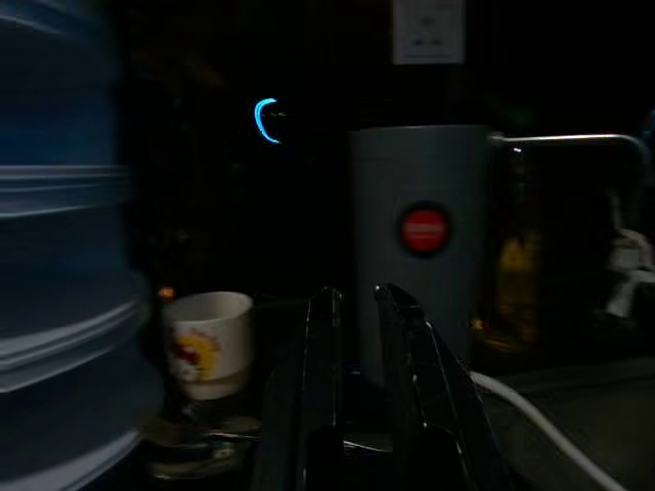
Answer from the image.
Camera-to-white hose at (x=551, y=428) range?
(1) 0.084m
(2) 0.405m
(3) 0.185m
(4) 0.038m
(2)

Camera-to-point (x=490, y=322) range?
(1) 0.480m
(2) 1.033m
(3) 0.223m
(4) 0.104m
(1)

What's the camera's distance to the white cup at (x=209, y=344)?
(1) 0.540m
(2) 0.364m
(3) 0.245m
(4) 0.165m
(2)

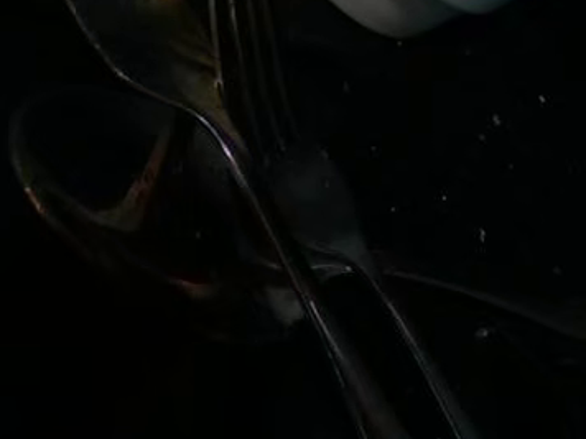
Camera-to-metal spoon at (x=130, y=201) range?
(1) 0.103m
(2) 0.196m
(1)

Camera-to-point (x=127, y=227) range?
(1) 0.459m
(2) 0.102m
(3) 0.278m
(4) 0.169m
(2)

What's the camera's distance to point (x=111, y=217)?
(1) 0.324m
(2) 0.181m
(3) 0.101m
(3)

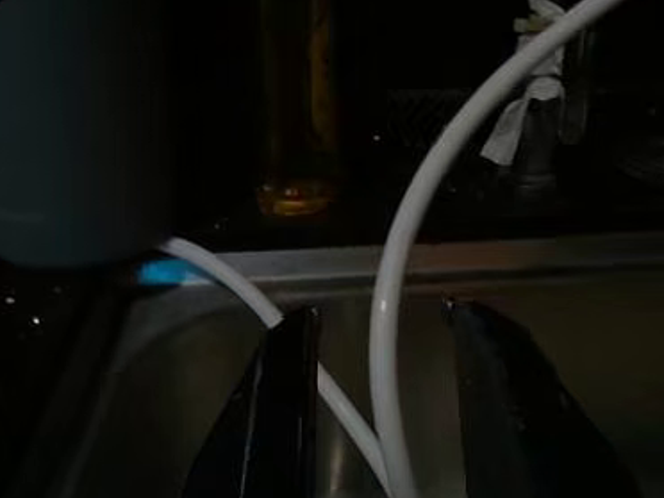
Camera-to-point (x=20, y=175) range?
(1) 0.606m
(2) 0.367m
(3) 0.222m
(2)

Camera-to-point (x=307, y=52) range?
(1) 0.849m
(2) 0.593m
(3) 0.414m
(3)

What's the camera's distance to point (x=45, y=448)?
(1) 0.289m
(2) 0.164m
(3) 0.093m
(1)

